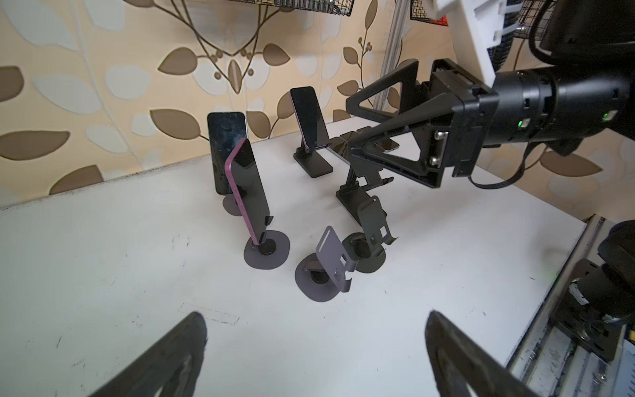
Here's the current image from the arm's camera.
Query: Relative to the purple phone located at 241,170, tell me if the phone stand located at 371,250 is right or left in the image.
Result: right
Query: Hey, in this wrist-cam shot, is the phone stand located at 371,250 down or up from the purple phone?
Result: down
